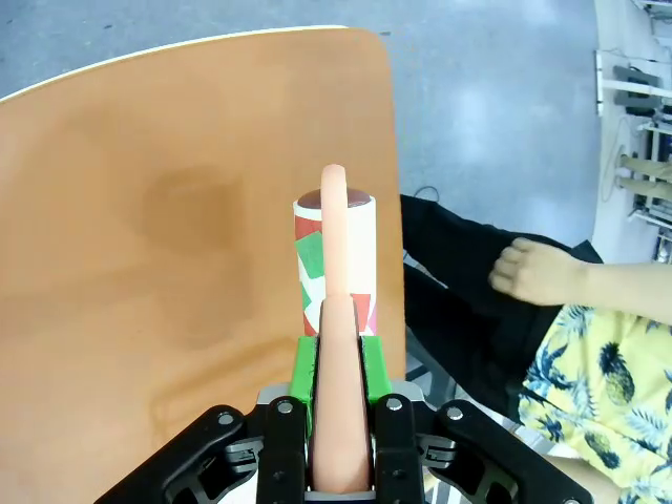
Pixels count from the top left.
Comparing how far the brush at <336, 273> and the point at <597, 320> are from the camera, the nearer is the brush at <336, 273>.
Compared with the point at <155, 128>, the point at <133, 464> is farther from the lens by 2.5 inches.
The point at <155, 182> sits 9.0 inches from the camera.
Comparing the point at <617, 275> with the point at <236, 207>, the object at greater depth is the point at <617, 275>.
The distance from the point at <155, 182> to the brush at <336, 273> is 6.1 inches.
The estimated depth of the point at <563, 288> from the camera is 17.6 inches.
